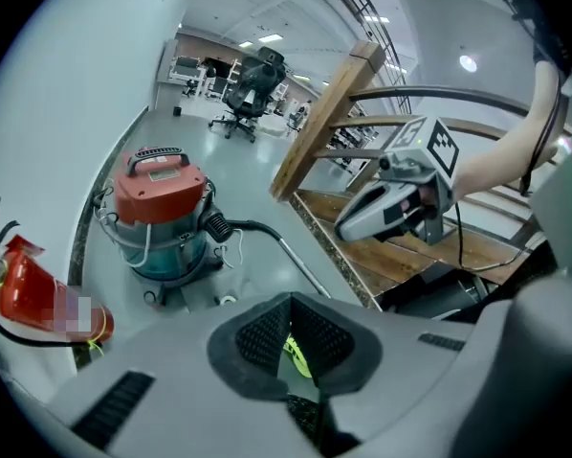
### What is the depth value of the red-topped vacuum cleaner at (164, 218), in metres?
The red-topped vacuum cleaner at (164, 218) sits about 0.240 metres away.

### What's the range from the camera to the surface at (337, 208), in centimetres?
Looks like 93.7 centimetres.

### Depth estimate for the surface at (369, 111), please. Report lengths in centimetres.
About 305.5 centimetres from the camera.

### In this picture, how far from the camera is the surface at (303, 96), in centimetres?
About 387.1 centimetres from the camera.

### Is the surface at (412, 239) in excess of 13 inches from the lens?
yes

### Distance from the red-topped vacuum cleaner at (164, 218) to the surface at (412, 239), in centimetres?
Roughly 99.8 centimetres in a straight line.

